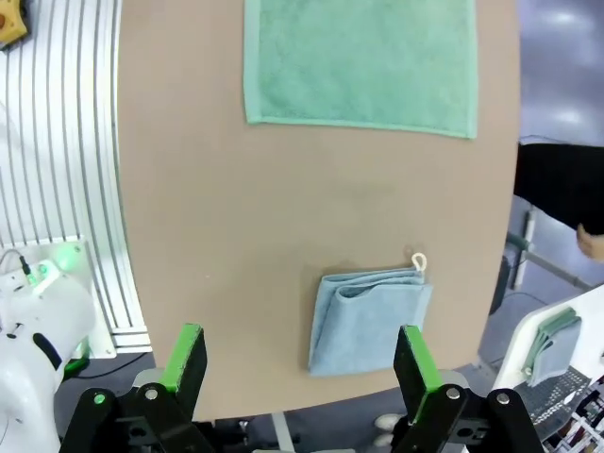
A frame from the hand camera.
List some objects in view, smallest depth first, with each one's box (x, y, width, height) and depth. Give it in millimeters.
- green towel: [243, 0, 235, 138], 406 mm
- folded blue towel: [309, 268, 123, 108], 478 mm
- folded green cloth: [523, 308, 58, 79], 665 mm

